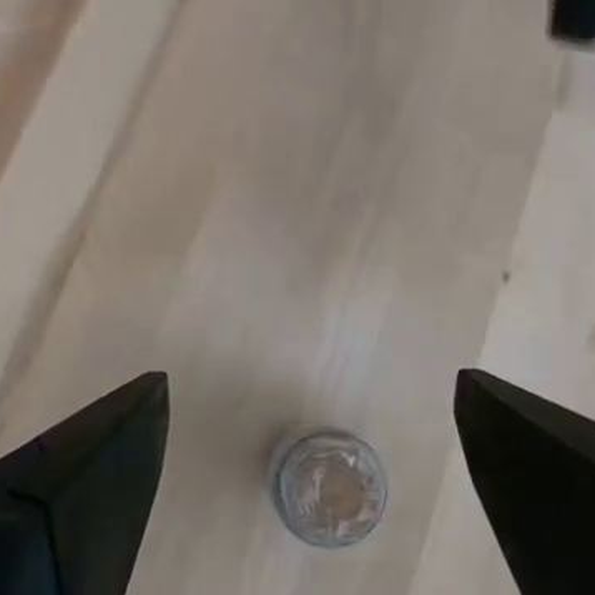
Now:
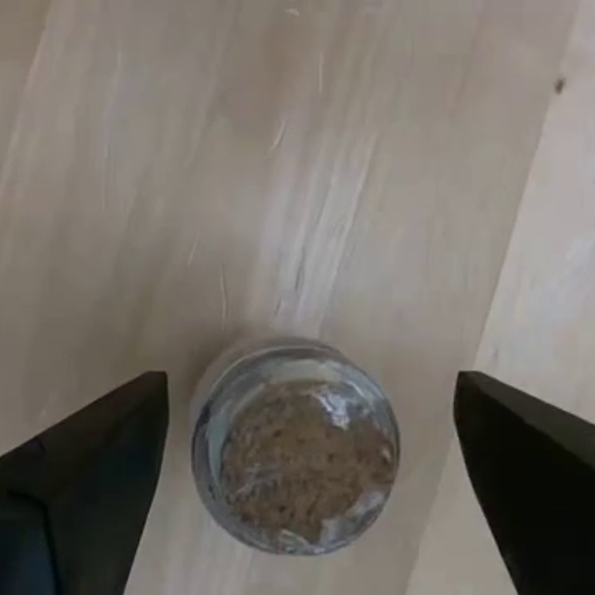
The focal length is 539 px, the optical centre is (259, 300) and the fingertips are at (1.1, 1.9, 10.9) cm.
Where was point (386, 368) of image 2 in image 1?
[390, 452]
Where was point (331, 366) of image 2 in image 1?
[351, 442]
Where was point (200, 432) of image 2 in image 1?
[276, 475]
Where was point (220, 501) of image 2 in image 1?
[288, 513]
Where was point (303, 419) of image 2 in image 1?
[333, 468]
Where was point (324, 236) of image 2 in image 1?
[353, 365]
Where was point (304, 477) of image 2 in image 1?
[332, 499]
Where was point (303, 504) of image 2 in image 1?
[330, 514]
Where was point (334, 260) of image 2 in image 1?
[360, 380]
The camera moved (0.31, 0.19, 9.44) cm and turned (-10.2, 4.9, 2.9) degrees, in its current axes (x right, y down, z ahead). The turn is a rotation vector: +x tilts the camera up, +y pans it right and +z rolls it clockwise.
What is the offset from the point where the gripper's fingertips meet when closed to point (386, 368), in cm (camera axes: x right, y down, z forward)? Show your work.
Match in image 1: (390, 452)
Lens distortion: small
With the camera's turn undone = (390, 452) rotated by (10.2, -4.9, -2.9) degrees = (343, 345)
Disparity in x = 343 - 386 = -43 px
Pixels from centre = 343 - 259 = 84 px
Depth = (focal length · move right - pixels from centre · move ahead) / disparity = (539 · 0.31 - 84 · 9.44) / (-43) = (167.09 - 792.96) / (-43) = -625.87 / (-43) = 14.6 cm
Right of the camera = (x - centre x) · depth / focal length = (386 - 259) · 14.6 / 539 = 3.4 cm
Down from the camera = (y - centre y) · depth / focal length = (368 - 300) · 14.6 / 539 = 1.8 cm
Offset = (right, down, depth) - fingertips = (3.4, 1.8, 14.6) - (1.1, 1.9, 10.9) = (2.3, -0.1, 3.7) cm
Would the fingertips close on that exact spot? no
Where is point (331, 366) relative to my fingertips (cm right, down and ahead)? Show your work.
Match in image 1: (351, 442)
Lens distortion: small
With the camera's turn undone = (351, 442) rotated by (10.2, -4.9, -2.9) degrees = (306, 339)
Disparity in y = 339 - 366 = -27 px
Pixels from centre = 339 - 300 = 39 px
Depth = (focal length · move down - pixels from centre · move ahead) / disparity = (539 · 0.19 - 39 · 9.44) / (-27) = (102.41 - 368.16) / (-27) = -265.75 / (-27) = 9.8 cm
Right of the camera = (x - centre x) · depth / focal length = (331 - 259) · 9.8 / 539 = 1.3 cm
Down from the camera = (y - centre y) · depth / focal length = (366 - 300) · 9.8 / 539 = 1.2 cm
Offset = (right, down, depth) - fingertips = (1.3, 1.2, 9.8) - (1.1, 1.9, 10.9) = (0.2, -0.7, -1.1) cm
Would the fingertips close on that exact spot? yes
